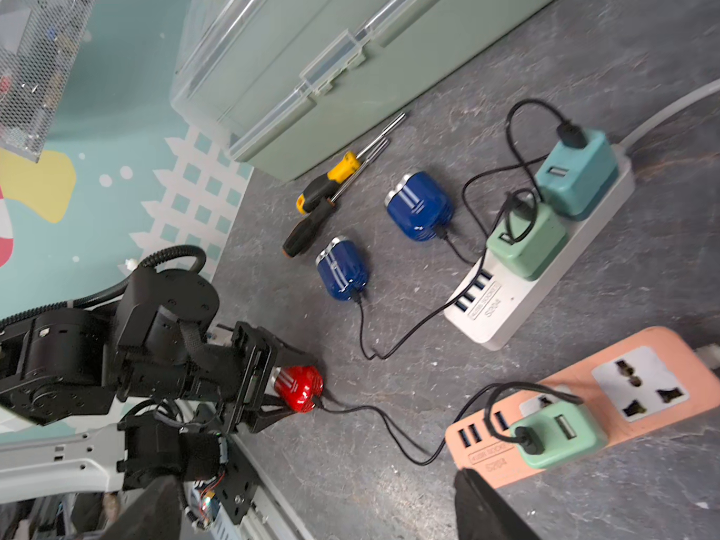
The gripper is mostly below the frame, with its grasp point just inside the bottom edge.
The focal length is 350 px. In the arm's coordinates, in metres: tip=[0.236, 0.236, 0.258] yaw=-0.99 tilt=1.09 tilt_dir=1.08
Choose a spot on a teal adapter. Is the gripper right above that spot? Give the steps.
Teal adapter: pixel (578, 174)
Spot straight below the gripper: (544, 492)
Offset right in the image ≈ 0.078 m
Offset up in the image ≈ 0.174 m
Image right, in the arm's axes = (cos(yaw), sin(yaw)) = (cos(-0.99), sin(-0.99)) = (0.549, -0.836)
Image up, in the arm's axes = (-sin(yaw), cos(yaw)) = (0.836, 0.549)
Move = offset right × image right + offset up × image up = 0.078 × (0.549, -0.836) + 0.174 × (0.836, 0.549) = (0.188, 0.030) m
Target = tip + move = (0.236, 0.236) + (0.188, 0.030) = (0.424, 0.266) m
Distance to move = √(0.188² + 0.030²) = 0.190 m
Lined up (within 0.02 m)? 0.190 ≥ 0.02, so no
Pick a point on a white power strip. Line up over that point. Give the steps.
White power strip: pixel (500, 306)
Spot straight below the gripper: (544, 492)
Offset right in the image ≈ 0.006 m, after correcting for the viewing angle (in raw pixels, the point is left of the landing spot)
Offset up in the image ≈ 0.126 m
Image right, in the arm's axes = (cos(yaw), sin(yaw)) = (cos(-0.99), sin(-0.99)) = (0.549, -0.836)
Image up, in the arm's axes = (-sin(yaw), cos(yaw)) = (0.836, 0.549)
Move = offset right × image right + offset up × image up = 0.006 × (0.549, -0.836) + 0.126 × (0.836, 0.549) = (0.109, 0.064) m
Target = tip + move = (0.236, 0.236) + (0.109, 0.064) = (0.345, 0.300) m
Distance to move = √(0.109² + 0.064²) = 0.126 m
Lined up already (within 0.02 m)? 0.126 ≥ 0.02, so no
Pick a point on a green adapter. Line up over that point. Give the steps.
Green adapter: pixel (525, 255)
Spot straight below the gripper: (544, 492)
Offset right in the image ≈ 0.038 m, after correcting for the viewing angle (in raw pixels, the point is left of the landing spot)
Offset up in the image ≈ 0.139 m
Image right, in the arm's axes = (cos(yaw), sin(yaw)) = (cos(-0.99), sin(-0.99)) = (0.549, -0.836)
Image up, in the arm's axes = (-sin(yaw), cos(yaw)) = (0.836, 0.549)
Move = offset right × image right + offset up × image up = 0.038 × (0.549, -0.836) + 0.139 × (0.836, 0.549) = (0.137, 0.045) m
Target = tip + move = (0.236, 0.236) + (0.137, 0.045) = (0.373, 0.281) m
Distance to move = √(0.137² + 0.045²) = 0.144 m
Lined up already (within 0.02 m)? 0.144 ≥ 0.02, so no
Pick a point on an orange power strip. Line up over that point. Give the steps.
Orange power strip: pixel (644, 385)
Spot straight below the gripper: (544, 492)
Offset right in the image ≈ 0.075 m
Offset up in the image ≈ 0.057 m
Image right, in the arm's axes = (cos(yaw), sin(yaw)) = (cos(-0.99), sin(-0.99)) = (0.549, -0.836)
Image up, in the arm's axes = (-sin(yaw), cos(yaw)) = (0.836, 0.549)
Move = offset right × image right + offset up × image up = 0.075 × (0.549, -0.836) + 0.057 × (0.836, 0.549) = (0.089, -0.031) m
Target = tip + move = (0.236, 0.236) + (0.089, -0.031) = (0.325, 0.205) m
Distance to move = √(0.089² + (-0.031)²) = 0.094 m
Lined up already (within 0.02 m)? 0.094 ≥ 0.02, so no
